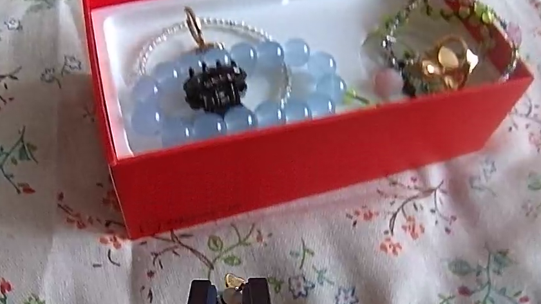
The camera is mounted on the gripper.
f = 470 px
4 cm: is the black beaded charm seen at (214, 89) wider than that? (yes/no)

no

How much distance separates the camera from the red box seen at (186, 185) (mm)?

160

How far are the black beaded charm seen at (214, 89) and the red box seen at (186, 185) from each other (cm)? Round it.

4

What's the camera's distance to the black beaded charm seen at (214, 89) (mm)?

168

